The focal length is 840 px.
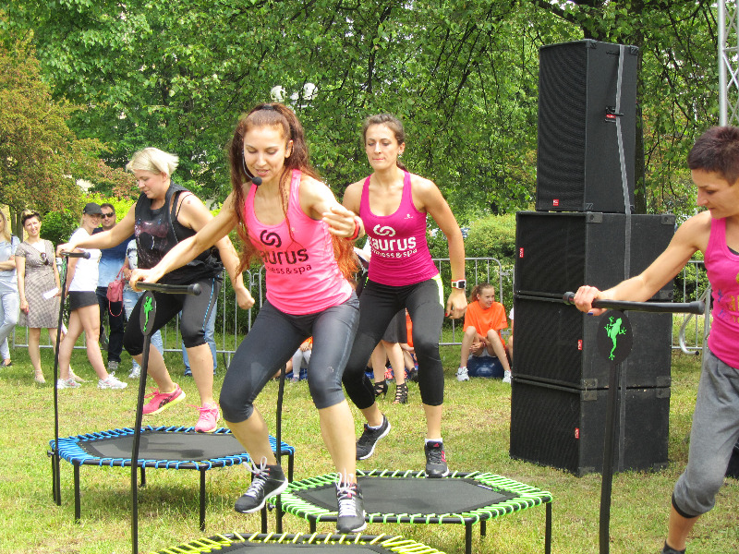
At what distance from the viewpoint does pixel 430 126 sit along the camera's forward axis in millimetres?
11727

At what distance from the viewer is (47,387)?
31.8 feet

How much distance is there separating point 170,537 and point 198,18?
330 inches

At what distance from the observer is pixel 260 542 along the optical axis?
3.63m

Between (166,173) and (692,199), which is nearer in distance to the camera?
(166,173)

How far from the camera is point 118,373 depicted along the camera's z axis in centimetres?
1073

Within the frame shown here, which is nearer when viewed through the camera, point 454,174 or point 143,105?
point 454,174

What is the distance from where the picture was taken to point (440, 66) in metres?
11.7

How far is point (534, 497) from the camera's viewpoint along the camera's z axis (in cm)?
425

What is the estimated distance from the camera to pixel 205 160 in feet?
66.5

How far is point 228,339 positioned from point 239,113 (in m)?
3.46

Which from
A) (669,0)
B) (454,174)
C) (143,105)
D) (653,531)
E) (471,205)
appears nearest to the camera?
(653,531)

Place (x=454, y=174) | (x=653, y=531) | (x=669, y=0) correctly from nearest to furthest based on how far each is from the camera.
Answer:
(x=653, y=531) < (x=669, y=0) < (x=454, y=174)

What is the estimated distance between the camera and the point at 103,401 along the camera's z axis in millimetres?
8820

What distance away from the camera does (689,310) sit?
249cm

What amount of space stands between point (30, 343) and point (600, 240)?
23.7 feet

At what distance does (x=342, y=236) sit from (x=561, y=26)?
8836mm

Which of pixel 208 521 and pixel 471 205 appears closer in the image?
pixel 208 521

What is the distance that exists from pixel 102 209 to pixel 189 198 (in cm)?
529

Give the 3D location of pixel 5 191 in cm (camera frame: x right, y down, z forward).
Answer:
(-930, -218, 2133)

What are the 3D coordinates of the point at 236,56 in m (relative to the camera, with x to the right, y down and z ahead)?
(-1.79, -2.98, 11.29)

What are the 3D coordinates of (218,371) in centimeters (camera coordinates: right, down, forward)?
(-200, 126, 1109)

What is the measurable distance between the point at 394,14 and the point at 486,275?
434 cm
